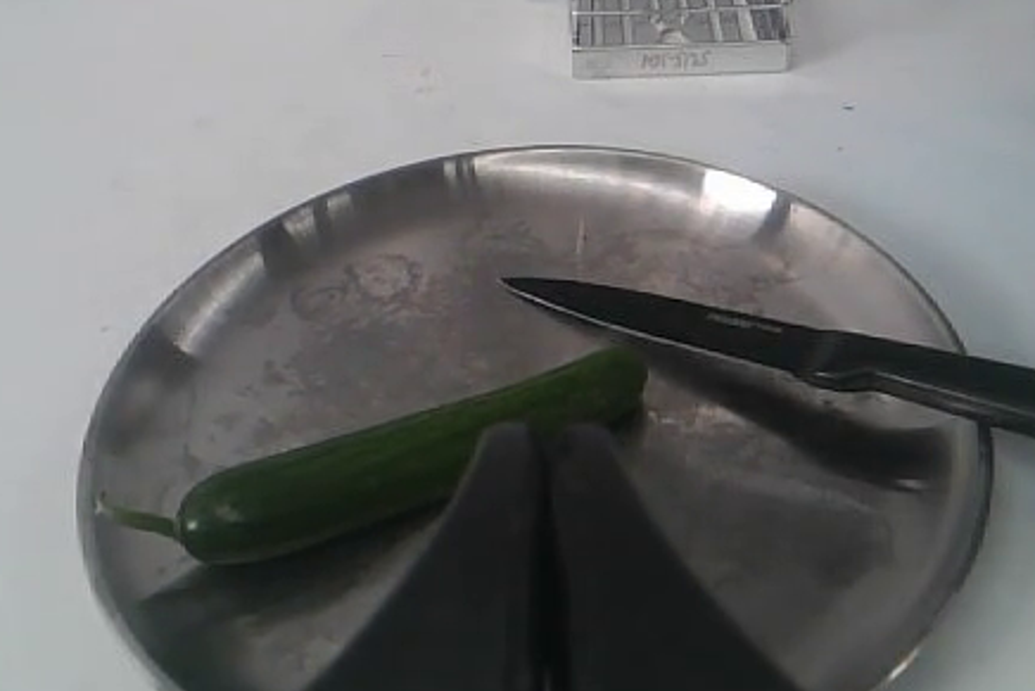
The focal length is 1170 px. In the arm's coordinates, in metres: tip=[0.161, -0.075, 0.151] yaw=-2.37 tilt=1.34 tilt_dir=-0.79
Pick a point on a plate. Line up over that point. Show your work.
Plate: pixel (827, 514)
Spot straight below the gripper: below the picture
Error right in the picture ≈ 0.074 m
Error up in the picture ≈ 0.130 m
Picture right, in the arm's axes = (cos(yaw), sin(yaw)) = (cos(-2.37), sin(-2.37)) = (-0.717, -0.697)
Picture up, in the arm's axes = (-sin(yaw), cos(yaw)) = (0.697, -0.717)
Move = error right × picture right + error up × picture up = 0.074 × (-0.717, -0.697) + 0.130 × (0.697, -0.717) = (0.038, -0.145) m
New position = tip + move = (0.161, -0.075) + (0.038, -0.145) = (0.199, -0.220) m
Distance to move = √(0.038² + (-0.145)²) = 0.150 m
Already lined up (within 0.02 m)? 0.150 ≥ 0.02, so no
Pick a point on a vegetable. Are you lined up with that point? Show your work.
Vegetable: pixel (267, 506)
Spot straight below the gripper: below the picture
Error right in the picture ≈ -0.072 m
Error up in the picture ≈ 0.123 m
Picture right, in the arm's axes = (cos(yaw), sin(yaw)) = (cos(-2.37), sin(-2.37)) = (-0.717, -0.697)
Picture up, in the arm's axes = (-sin(yaw), cos(yaw)) = (0.697, -0.717)
Move = error right × picture right + error up × picture up = -0.072 × (-0.717, -0.697) + 0.123 × (0.697, -0.717) = (0.137, -0.038) m
New position = tip + move = (0.161, -0.075) + (0.137, -0.038) = (0.298, -0.113) m
Distance to move = √(0.137² + (-0.038)²) = 0.142 m
Lined up (within 0.02 m)? 0.142 ≥ 0.02, so no
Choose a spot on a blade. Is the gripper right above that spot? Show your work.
Blade: pixel (758, 340)
Spot straight below the gripper: below the picture
Error right in the picture ≈ 0.063 m
Error up in the picture ≈ 0.182 m
Picture right, in the arm's axes = (cos(yaw), sin(yaw)) = (cos(-2.37), sin(-2.37)) = (-0.717, -0.697)
Picture up, in the arm's axes = (-sin(yaw), cos(yaw)) = (0.697, -0.717)
Move = error right × picture right + error up × picture up = 0.063 × (-0.717, -0.697) + 0.182 × (0.697, -0.717) = (0.082, -0.174) m
New position = tip + move = (0.161, -0.075) + (0.082, -0.174) = (0.243, -0.249) m
Distance to move = √(0.082² + (-0.174)²) = 0.192 m
Lined up (within 0.02 m)? 0.192 ≥ 0.02, so no
